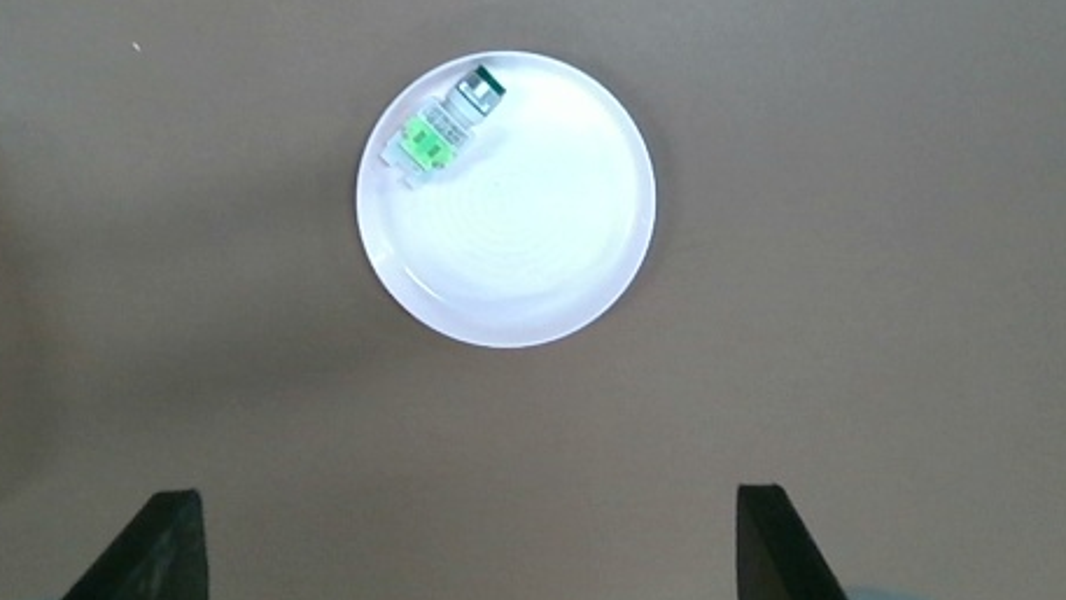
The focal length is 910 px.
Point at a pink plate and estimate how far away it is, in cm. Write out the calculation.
Location: (546, 253)
Edges: (400, 93), (611, 305)
Apparent size = √((611 - 400)² + (305 - 93)²) = 299 px
Actual size ≈ 18.5 cm
Distance = focal length × actual size / apparent size = 910 × 18.5 / 299 = 56.3 cm
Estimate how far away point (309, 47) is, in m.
0.562
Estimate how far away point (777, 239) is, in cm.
57.9
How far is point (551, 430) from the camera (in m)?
0.593
